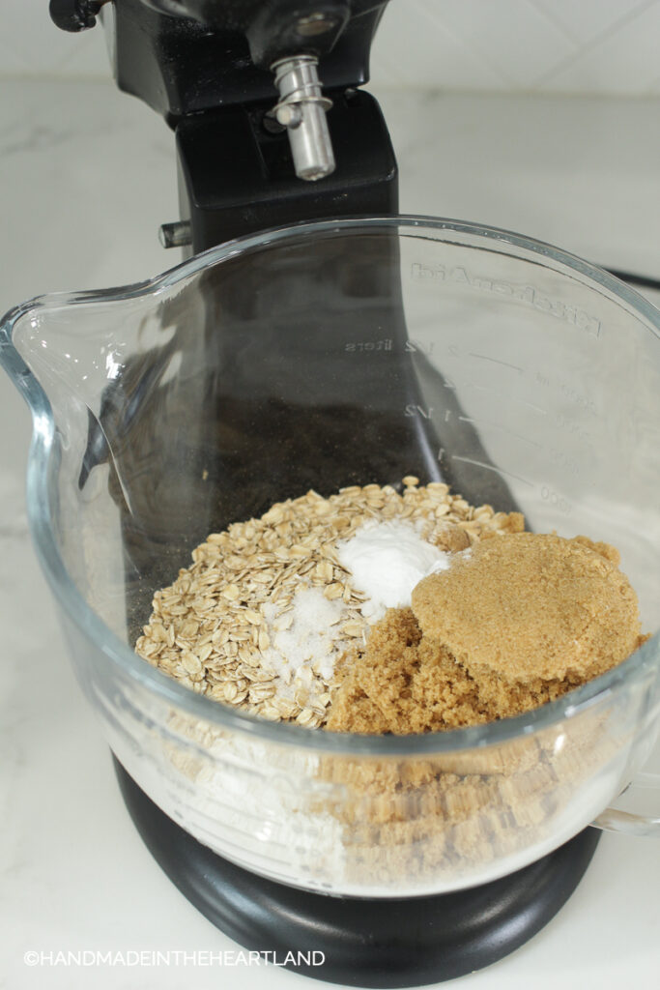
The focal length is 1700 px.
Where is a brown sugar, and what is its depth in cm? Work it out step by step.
Location: (492, 636)
Edges: (329, 713), (625, 577)
Apparent span = √((625 − 329)² + (713 − 577)²) = 326 px
Real span ≈ 12.9 cm
Depth = focal length × real span / apparent span = 1700 × 12.9 / 326 = 67.3 cm
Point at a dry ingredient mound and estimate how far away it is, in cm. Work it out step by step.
Location: (301, 591)
Edges: (159, 668), (489, 505)
Apparent span = √((489 − 159)² + (668 − 505)²) = 368 px
Real span ≈ 16.4 cm
Depth = focal length × real span / apparent span = 1700 × 16.4 / 368 = 75.8 cm
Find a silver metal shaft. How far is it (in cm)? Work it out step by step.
Location: (303, 116)
Edges: (292, 57), (316, 180)
Apparent span = √((316 − 292)² + (180 − 57)²) = 125 px
Real span ≈ 4.9 cm
Depth = focal length × real span / apparent span = 1700 × 4.9 / 125 = 66.6 cm
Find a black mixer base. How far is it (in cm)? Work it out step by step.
Location: (364, 921)
Edges: (170, 878), (538, 930)
Apparent span = √((538 − 170)² + (930 − 878)²) = 372 px
Real span ≈ 15.0 cm
Depth = focal length × real span / apparent span = 1700 × 15.0 / 372 = 68.5 cm
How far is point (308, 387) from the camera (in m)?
0.807
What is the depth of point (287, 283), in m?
0.774
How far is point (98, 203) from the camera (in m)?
0.998
